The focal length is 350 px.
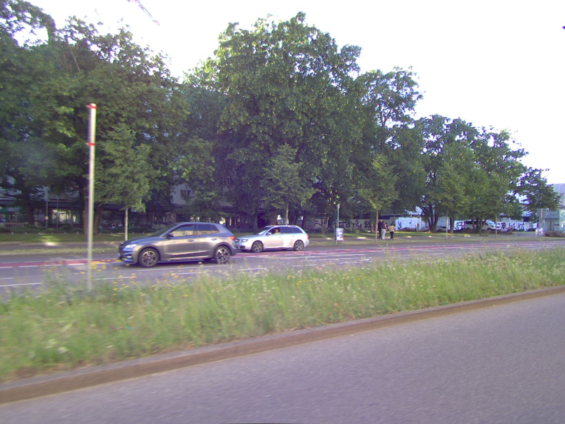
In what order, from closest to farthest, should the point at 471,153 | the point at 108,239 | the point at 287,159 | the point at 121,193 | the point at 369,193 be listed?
the point at 121,193
the point at 108,239
the point at 287,159
the point at 369,193
the point at 471,153

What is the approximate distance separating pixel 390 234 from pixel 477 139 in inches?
1103

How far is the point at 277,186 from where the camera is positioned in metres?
25.5

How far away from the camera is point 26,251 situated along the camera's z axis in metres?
15.2

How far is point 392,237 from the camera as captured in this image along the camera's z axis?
3122 cm

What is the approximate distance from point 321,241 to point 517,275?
678 inches

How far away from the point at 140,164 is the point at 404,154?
30062 mm

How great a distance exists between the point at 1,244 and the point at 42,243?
1.84 meters

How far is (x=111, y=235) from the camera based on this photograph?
23205 millimetres

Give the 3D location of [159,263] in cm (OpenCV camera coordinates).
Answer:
(-401, 162, 1112)

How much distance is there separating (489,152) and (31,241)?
53.1m

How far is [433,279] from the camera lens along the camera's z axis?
249 inches

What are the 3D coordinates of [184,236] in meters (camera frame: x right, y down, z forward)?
(-3.36, 0.79, 11.66)

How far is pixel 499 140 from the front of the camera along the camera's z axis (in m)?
47.8

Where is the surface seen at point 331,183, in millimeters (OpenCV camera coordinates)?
(4768, -2701, 34918)

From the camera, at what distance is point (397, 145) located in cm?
3643

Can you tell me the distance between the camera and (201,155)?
2505cm

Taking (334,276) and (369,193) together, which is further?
(369,193)

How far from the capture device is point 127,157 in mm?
18902

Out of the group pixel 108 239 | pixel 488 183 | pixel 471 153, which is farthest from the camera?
pixel 471 153

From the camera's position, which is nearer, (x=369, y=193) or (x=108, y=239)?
(x=108, y=239)

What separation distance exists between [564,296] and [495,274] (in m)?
1.17

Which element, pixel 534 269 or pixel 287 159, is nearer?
pixel 534 269
